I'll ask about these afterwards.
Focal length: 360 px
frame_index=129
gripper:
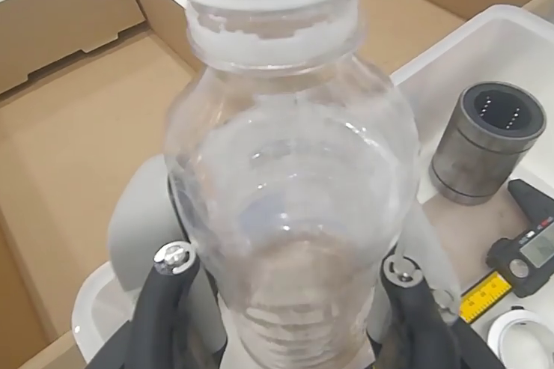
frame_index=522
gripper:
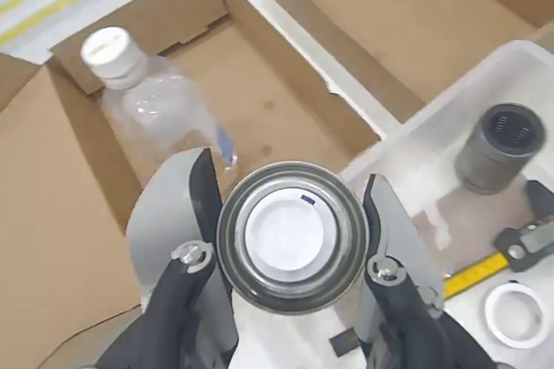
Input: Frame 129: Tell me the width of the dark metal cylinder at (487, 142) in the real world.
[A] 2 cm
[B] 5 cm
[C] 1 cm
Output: B
